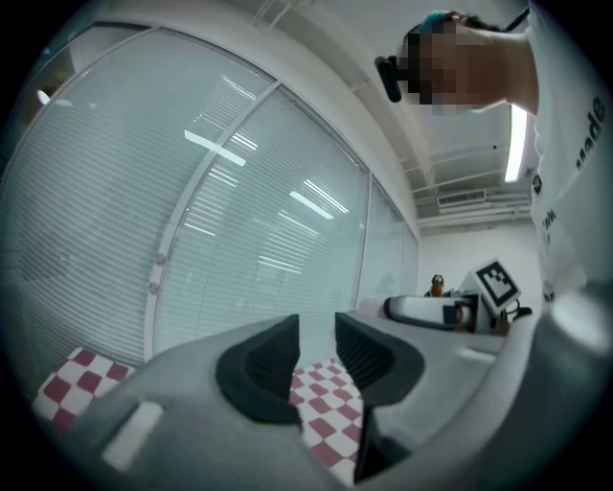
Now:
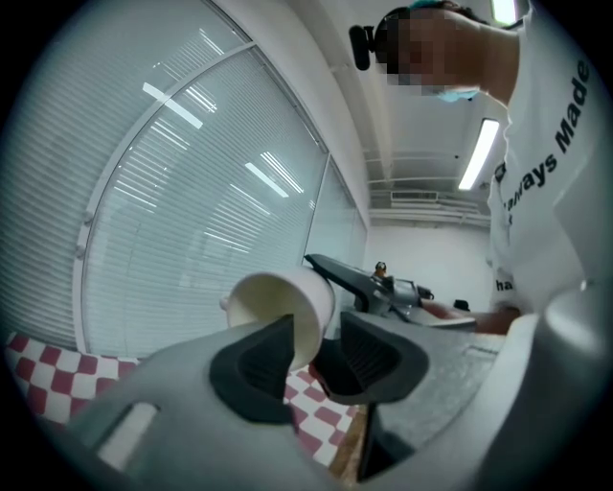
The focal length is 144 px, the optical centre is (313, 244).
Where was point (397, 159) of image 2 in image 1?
[437, 163]
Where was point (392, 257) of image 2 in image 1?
[447, 267]
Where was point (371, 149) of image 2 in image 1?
[408, 158]
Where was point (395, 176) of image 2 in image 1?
[438, 181]
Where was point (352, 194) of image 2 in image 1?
[398, 206]
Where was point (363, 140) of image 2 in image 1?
[398, 150]
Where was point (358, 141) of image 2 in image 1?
[394, 152]
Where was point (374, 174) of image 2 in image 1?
[415, 182]
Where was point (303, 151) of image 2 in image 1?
[346, 175]
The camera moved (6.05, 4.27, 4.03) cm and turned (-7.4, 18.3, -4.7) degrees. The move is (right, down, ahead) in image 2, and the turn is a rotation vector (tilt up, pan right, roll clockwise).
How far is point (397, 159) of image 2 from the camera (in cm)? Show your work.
In image 1: (437, 163)
Lens distortion: too large to triangulate
Depth ≈ 258.2 cm
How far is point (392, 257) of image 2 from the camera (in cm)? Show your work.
In image 1: (447, 267)
Lens distortion: too large to triangulate
Depth ≈ 340.3 cm
